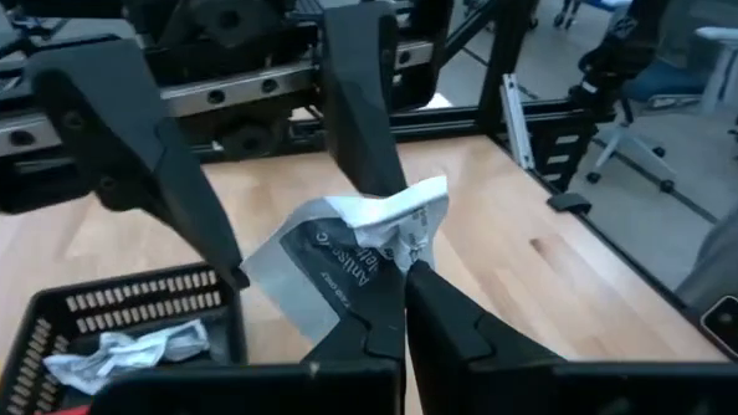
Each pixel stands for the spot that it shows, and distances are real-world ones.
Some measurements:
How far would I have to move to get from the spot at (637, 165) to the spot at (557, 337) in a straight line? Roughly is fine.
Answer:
I get 229 cm.
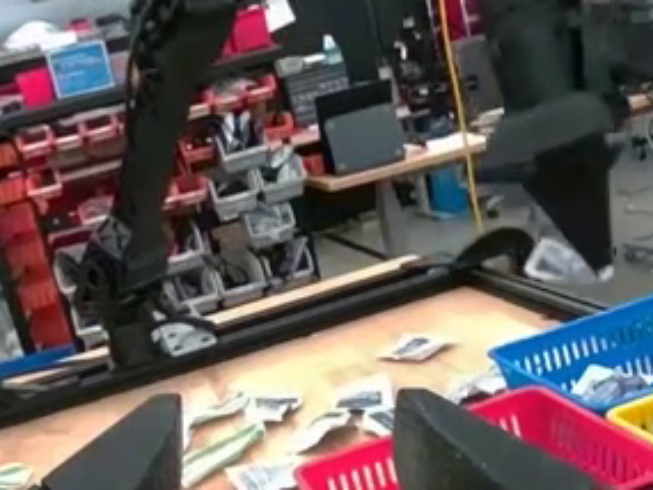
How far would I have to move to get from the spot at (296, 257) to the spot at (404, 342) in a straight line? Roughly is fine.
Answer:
I get 173 cm.
